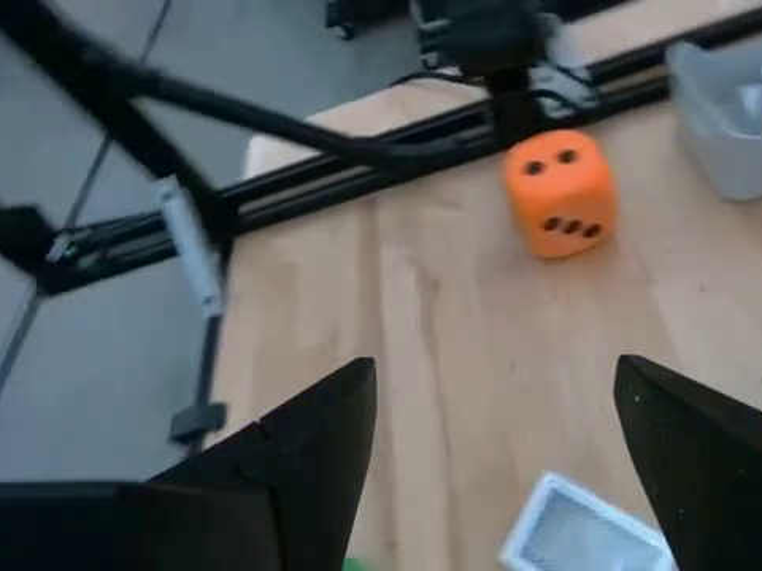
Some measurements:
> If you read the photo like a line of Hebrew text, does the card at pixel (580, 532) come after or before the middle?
before
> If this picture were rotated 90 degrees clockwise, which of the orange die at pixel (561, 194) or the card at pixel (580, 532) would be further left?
the card
